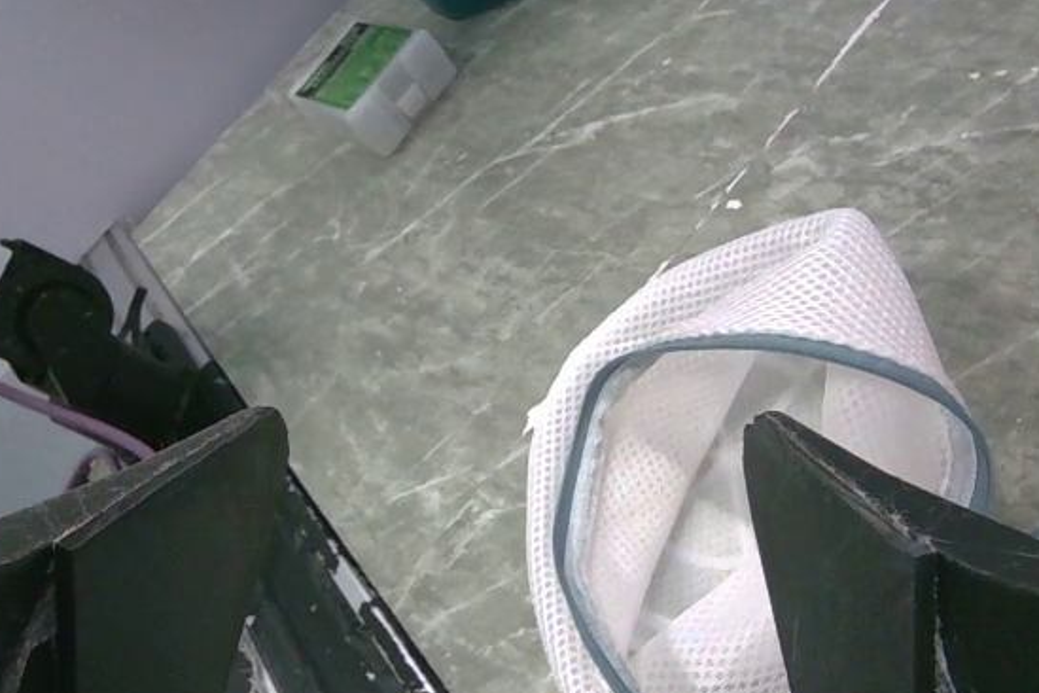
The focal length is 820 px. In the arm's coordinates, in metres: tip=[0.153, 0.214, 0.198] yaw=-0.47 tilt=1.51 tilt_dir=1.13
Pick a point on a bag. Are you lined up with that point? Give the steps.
Bag: at (774, 326)
Going straight down, the gripper lands at: (806, 661)
Gap right in the image ≈ 0.028 m, after correcting for the viewing angle (in raw pixels, the point is left of the landing spot)
Gap up in the image ≈ 0.080 m
Image right, in the arm's axes = (cos(yaw), sin(yaw)) = (cos(-0.47), sin(-0.47)) = (0.892, -0.453)
Image up, in the arm's axes = (-sin(yaw), cos(yaw)) = (0.453, 0.892)
Move = gap right × image right + gap up × image up = 0.028 × (0.892, -0.453) + 0.080 × (0.453, 0.892) = (0.061, 0.059) m
Target = tip + move = (0.153, 0.214) + (0.061, 0.059) = (0.214, 0.273) m
Length of the move = √(0.061² + 0.059²) = 0.085 m
Lined up (within 0.02 m)? 0.085 ≥ 0.02, so no
